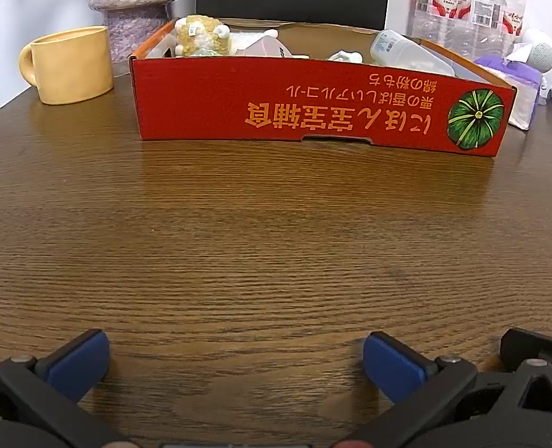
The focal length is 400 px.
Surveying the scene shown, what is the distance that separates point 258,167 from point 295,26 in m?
0.272

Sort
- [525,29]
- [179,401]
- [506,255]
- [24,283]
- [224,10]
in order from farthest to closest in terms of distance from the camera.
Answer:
1. [525,29]
2. [224,10]
3. [506,255]
4. [24,283]
5. [179,401]

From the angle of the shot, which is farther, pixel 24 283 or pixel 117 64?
pixel 117 64

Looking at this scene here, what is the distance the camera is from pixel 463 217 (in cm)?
24.2

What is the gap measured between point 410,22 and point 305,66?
0.424 m

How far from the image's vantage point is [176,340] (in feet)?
0.501

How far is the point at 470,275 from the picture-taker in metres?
0.196

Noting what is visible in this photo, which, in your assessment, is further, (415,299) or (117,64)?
(117,64)

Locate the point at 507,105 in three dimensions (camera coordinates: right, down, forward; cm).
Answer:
(20.5, -10.4, 29.7)

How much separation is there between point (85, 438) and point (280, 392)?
90 mm

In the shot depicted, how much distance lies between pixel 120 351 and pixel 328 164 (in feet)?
0.642

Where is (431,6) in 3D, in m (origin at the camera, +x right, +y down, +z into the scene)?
(0.243, -0.330, 0.508)

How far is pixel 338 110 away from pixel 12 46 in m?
0.607

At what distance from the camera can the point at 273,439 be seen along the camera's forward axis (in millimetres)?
122

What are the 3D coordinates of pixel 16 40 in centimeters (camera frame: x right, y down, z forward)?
(-44.4, -33.0, 53.3)

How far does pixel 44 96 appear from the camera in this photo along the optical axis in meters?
0.375

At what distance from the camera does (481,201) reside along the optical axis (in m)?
0.262

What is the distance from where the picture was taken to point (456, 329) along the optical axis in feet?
0.544

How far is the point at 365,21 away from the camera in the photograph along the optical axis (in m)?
0.467

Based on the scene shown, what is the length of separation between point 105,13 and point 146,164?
33.8 cm

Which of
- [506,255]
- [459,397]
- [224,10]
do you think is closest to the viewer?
[459,397]

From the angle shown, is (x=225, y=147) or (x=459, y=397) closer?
(x=459, y=397)

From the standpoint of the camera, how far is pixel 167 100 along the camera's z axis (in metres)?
0.280
